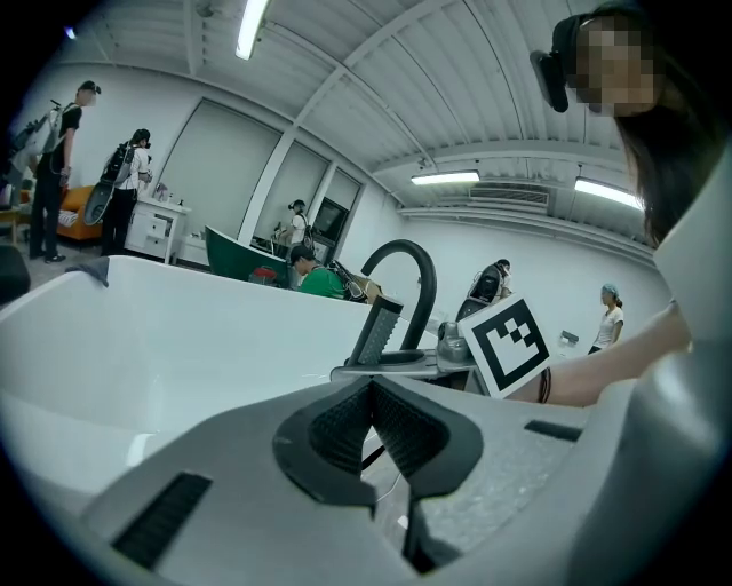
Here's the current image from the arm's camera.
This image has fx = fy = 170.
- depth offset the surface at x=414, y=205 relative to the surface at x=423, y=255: 373 cm.
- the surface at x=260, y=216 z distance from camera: 260 cm.
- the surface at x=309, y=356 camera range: 85 cm.
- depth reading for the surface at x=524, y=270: 244 cm.
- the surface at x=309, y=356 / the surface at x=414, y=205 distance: 430 cm.
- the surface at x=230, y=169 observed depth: 198 cm.
